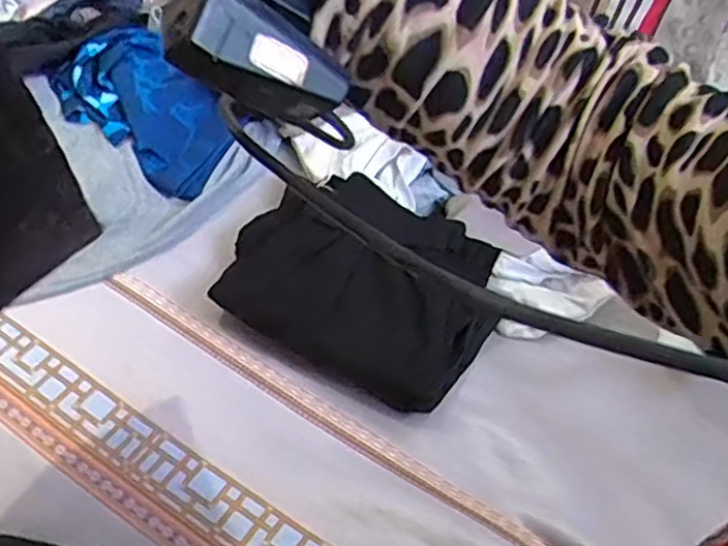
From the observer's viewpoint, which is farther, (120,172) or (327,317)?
(120,172)

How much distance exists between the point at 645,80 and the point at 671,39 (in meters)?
0.86

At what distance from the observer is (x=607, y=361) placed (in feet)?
2.48

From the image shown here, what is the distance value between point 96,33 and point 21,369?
0.43m

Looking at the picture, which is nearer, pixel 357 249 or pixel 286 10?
pixel 286 10

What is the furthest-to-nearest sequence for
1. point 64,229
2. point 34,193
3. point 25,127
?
1. point 64,229
2. point 34,193
3. point 25,127

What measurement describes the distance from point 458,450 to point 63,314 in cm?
42.3

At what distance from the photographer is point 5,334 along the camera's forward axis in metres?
0.74

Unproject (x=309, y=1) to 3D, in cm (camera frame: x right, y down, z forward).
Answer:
(-2.0, -10.2, 27.4)

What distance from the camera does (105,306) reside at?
76.5cm

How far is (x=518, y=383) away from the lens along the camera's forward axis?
2.450ft

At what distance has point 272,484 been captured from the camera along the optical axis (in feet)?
2.18

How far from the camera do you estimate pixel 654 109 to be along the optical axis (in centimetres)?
29.5

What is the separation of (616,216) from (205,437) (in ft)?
1.60

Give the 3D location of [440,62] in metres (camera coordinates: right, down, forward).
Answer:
(0.031, -0.086, 0.297)

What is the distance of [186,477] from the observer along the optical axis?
2.154 ft

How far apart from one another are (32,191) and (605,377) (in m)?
0.56

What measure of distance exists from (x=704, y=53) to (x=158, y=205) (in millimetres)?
784

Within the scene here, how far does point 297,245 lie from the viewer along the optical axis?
2.482ft

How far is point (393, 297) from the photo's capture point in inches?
30.14

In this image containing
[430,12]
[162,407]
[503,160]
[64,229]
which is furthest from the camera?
[162,407]

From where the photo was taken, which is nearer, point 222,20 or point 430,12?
point 222,20

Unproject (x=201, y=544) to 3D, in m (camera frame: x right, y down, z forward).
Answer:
(-0.138, 0.230, 0.620)
